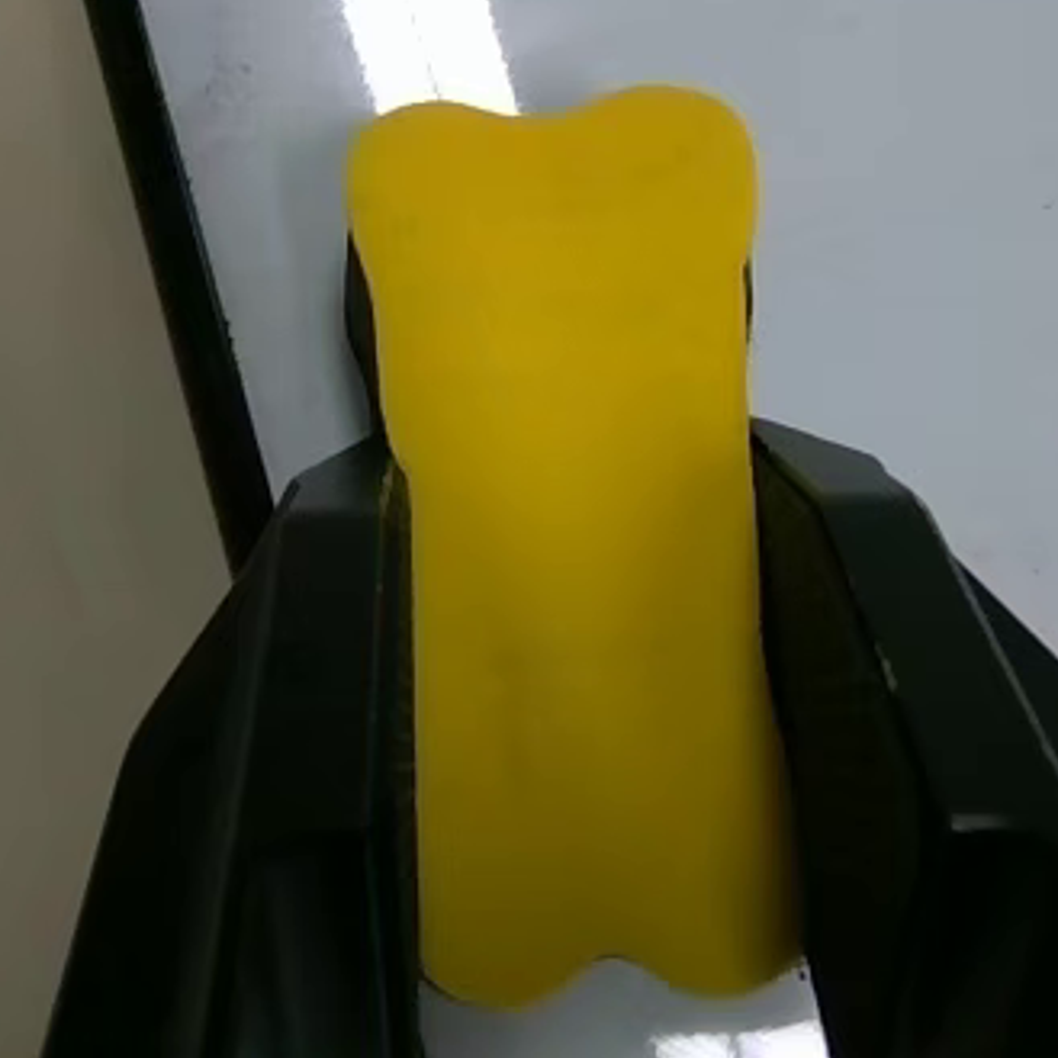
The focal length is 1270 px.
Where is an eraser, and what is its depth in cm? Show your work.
Position in the image: (570, 525)
Endpoints: (548, 112), (599, 960)
Span in pixels = √((599 - 548)² + (960 - 112)²) = 850 px
Real span ≈ 5.9 cm
Distance = focal length · real span / span in pixels = 1270 · 5.9 / 850 = 8.8 cm
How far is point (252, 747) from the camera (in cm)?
6.5
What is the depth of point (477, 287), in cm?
9.2
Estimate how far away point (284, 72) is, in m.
0.110
